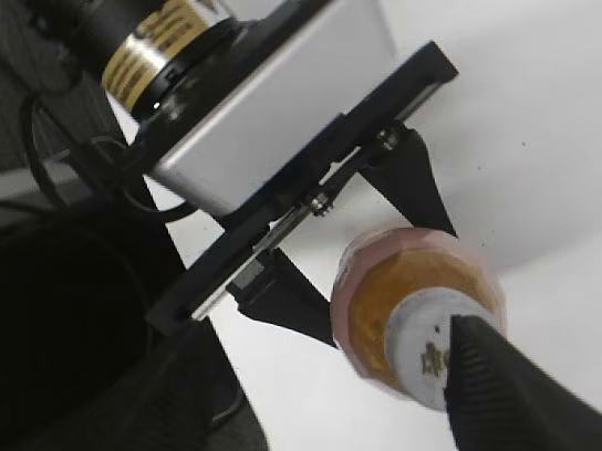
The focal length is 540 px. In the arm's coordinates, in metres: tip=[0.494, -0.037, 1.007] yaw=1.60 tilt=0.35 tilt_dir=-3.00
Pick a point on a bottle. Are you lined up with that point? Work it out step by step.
Bottle: at (406, 279)
Spot straight below the gripper: (337, 306)
Offset right in the picture: about 0.021 m
Offset up in the picture: about 0.010 m
Picture right, in the arm's axes = (cos(yaw), sin(yaw)) = (cos(1.60), sin(1.60)) = (-0.029, 1.000)
Picture up, in the arm's axes = (-sin(yaw), cos(yaw)) = (-1.000, -0.029)
Move = offset right * picture right + offset up * picture up = 0.021 * (-0.029, 1.000) + 0.010 * (-1.000, -0.029) = (-0.011, 0.021) m
Target = tip + move = (0.494, -0.037) + (-0.011, 0.021) = (0.483, -0.016) m
Distance to move = sqrt((-0.011)^2 + 0.021^2) = 0.024 m
Lined up (within 0.02 m)? 0.024 >= 0.02, so no
